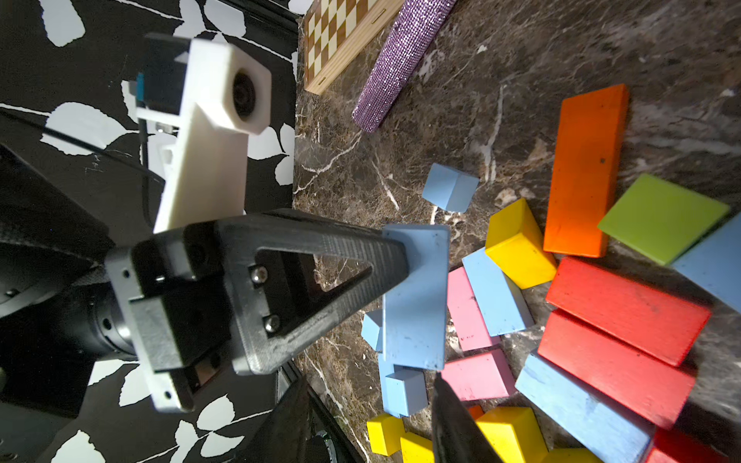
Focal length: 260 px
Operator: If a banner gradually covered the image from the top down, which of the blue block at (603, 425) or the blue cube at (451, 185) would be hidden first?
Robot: the blue cube
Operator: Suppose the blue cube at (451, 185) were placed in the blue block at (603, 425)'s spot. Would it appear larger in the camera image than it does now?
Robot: yes
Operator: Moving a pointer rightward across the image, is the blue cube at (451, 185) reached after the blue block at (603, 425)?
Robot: no
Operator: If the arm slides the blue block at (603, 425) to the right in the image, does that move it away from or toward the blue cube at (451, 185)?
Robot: away from
